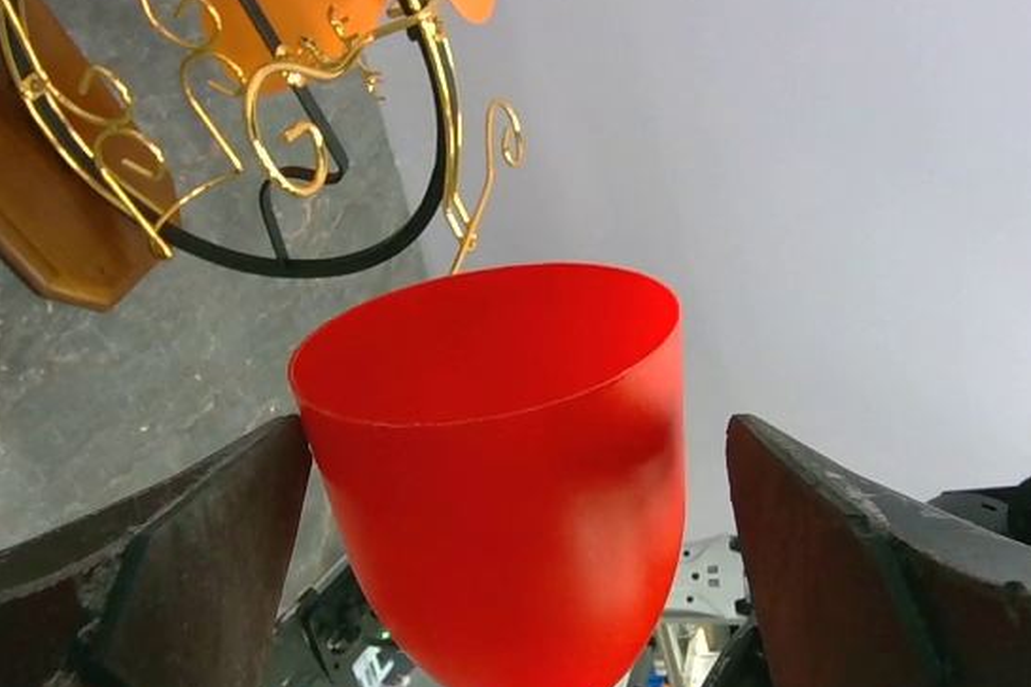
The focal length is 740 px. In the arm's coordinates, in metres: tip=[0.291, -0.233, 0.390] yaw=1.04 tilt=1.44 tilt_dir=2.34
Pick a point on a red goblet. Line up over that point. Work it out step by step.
Red goblet: pixel (471, 538)
Going straight down, the gripper lands at: (512, 413)
Gap right in the picture ≈ -0.014 m
Gap up in the picture ≈ -0.026 m
Picture right, in the arm's axes = (cos(yaw), sin(yaw)) = (cos(1.04), sin(1.04)) = (0.506, 0.862)
Picture up, in the arm's axes = (-sin(yaw), cos(yaw)) = (-0.862, 0.506)
Move = gap right × picture right + gap up × picture up = -0.014 × (0.506, 0.862) + (-0.026) × (-0.862, 0.506) = (0.015, -0.025) m
Goal = tip + move = (0.291, -0.233) + (0.015, -0.025) = (0.306, -0.258) m
Length of the move = √(0.015² + (-0.025)²) = 0.029 m
Lined up before the move (within 0.02 m)? 0.029 ≥ 0.02, so no
